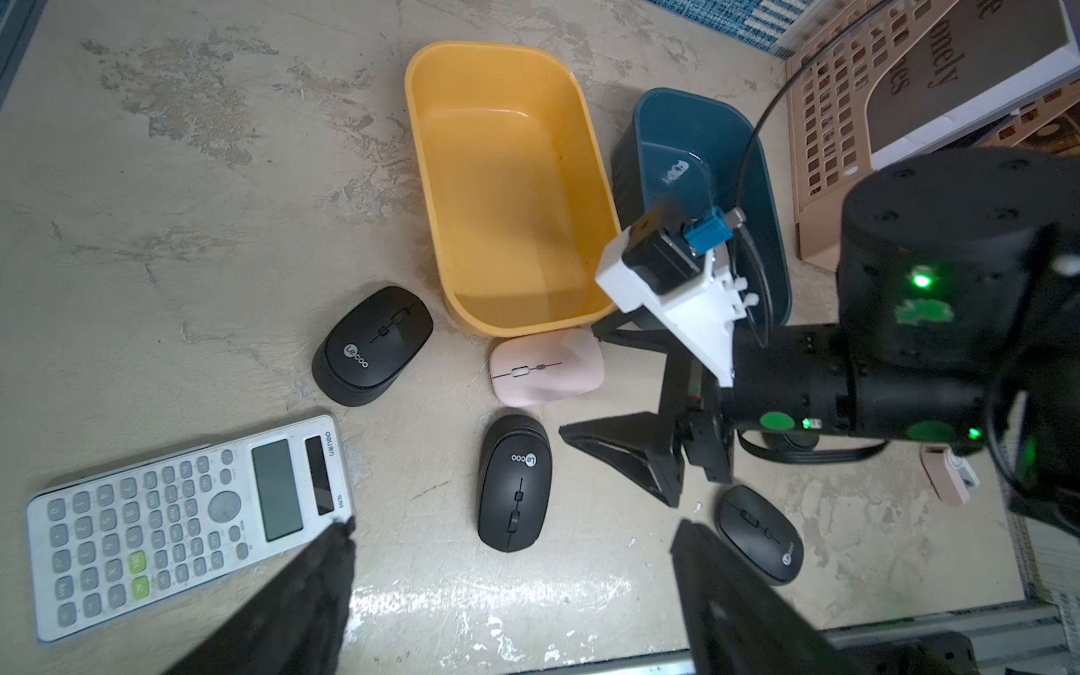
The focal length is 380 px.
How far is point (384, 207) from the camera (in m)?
0.336
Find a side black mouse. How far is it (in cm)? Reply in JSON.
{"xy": [759, 530], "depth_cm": 35.8}
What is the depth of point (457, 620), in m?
0.286
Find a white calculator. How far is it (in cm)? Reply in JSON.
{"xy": [136, 532], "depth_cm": 23.0}
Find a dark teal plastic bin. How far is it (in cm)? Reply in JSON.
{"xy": [676, 156], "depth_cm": 45.5}
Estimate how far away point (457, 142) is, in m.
0.371
